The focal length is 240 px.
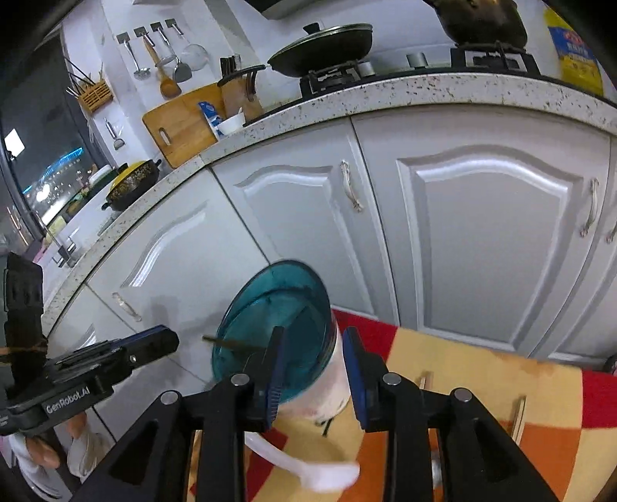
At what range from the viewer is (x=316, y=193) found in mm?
483

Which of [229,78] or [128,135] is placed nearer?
[229,78]

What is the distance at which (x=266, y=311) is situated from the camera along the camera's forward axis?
9.25 inches

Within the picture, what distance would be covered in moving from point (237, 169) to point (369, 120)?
0.369 metres

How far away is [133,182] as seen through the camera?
24.98 inches

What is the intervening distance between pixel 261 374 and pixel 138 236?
1.897 feet

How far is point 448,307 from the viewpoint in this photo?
516 millimetres

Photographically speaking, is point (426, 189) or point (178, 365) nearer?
point (426, 189)

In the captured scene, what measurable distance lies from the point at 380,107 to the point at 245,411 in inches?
13.97

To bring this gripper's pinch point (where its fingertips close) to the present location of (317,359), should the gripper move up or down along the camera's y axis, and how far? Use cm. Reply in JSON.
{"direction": "down", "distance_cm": 2.3}

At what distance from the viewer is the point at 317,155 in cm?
40.4

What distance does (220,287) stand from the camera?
70.1 cm

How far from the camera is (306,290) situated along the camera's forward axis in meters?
0.207

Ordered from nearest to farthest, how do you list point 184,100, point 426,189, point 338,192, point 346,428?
point 346,428 → point 426,189 → point 338,192 → point 184,100

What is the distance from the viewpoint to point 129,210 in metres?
0.421

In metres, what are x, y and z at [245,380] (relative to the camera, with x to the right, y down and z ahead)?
(-0.023, 0.038, 0.077)

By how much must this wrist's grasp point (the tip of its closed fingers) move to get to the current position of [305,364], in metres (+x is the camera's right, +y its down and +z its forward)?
(-0.005, 0.031, 0.039)

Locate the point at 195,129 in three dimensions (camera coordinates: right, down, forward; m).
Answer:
(-0.462, -0.577, 0.738)

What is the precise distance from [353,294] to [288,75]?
693 mm

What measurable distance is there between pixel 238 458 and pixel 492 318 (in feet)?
2.021

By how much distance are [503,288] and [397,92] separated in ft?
1.374

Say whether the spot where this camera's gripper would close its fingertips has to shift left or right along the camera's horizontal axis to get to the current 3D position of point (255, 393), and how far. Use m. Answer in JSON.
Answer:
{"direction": "left", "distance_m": 0.020}

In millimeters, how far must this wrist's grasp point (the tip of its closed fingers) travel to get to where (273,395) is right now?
55

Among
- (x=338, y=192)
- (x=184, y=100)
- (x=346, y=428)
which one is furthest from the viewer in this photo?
(x=184, y=100)

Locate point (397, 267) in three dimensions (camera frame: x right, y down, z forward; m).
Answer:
(0.197, -0.016, 0.519)

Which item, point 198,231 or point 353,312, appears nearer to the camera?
point 198,231

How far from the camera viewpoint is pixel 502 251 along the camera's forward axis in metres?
0.326
